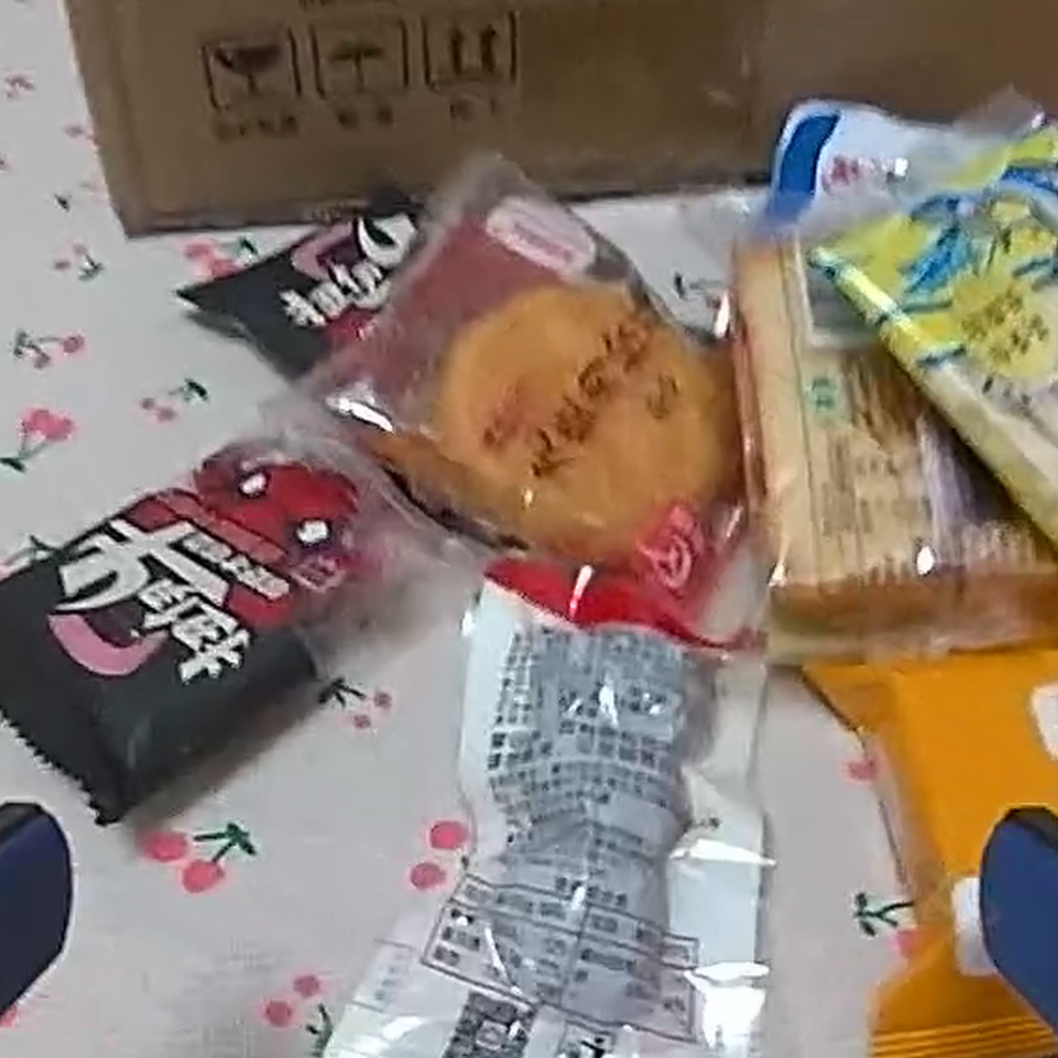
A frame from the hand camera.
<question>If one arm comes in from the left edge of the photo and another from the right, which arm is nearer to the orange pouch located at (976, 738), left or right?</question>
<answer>right</answer>
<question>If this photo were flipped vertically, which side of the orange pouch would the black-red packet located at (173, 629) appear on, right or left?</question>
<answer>left</answer>
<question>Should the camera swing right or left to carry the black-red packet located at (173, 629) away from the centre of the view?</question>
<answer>right</answer>
